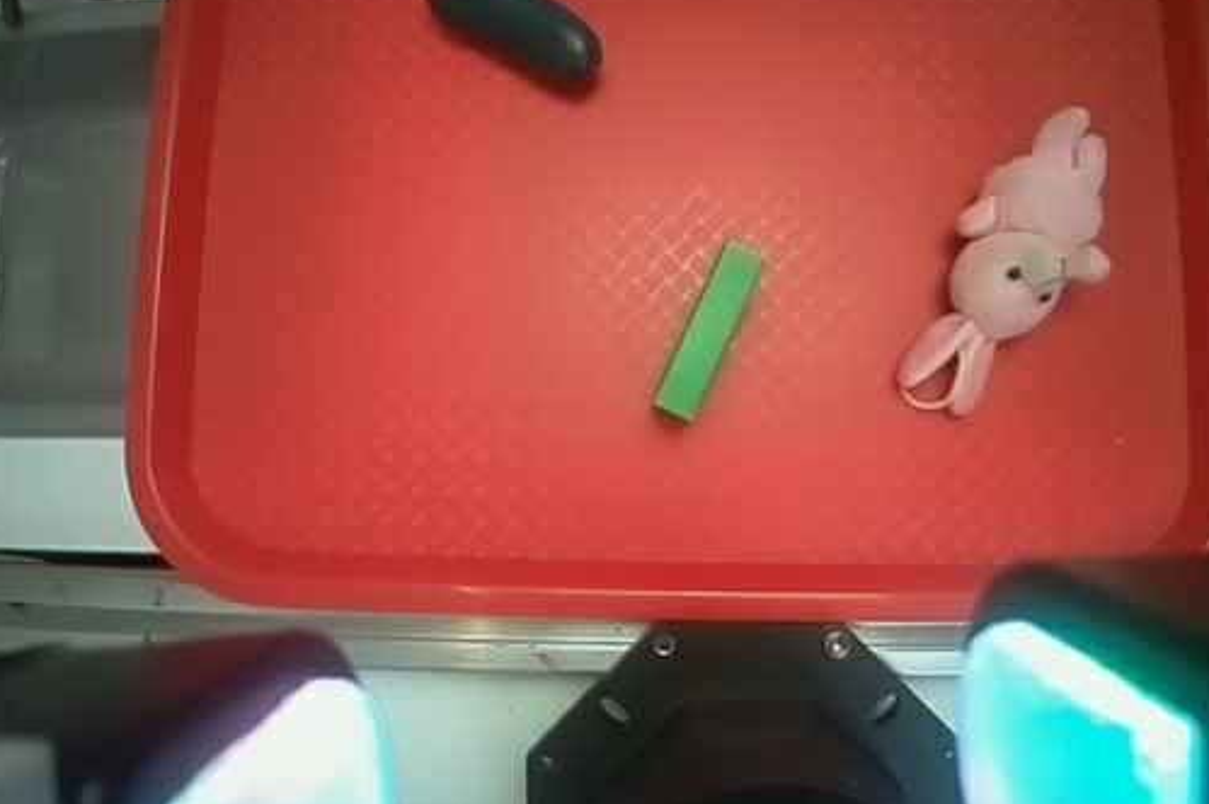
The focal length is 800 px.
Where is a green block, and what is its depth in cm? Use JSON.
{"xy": [706, 328], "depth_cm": 27.4}
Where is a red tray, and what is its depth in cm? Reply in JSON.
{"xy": [432, 466], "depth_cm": 29.2}
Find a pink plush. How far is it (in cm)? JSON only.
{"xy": [1016, 260], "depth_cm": 27.8}
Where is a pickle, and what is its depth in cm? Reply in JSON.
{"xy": [517, 20], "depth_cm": 28.5}
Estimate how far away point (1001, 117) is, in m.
0.307
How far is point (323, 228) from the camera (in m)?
0.297
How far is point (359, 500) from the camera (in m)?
0.290
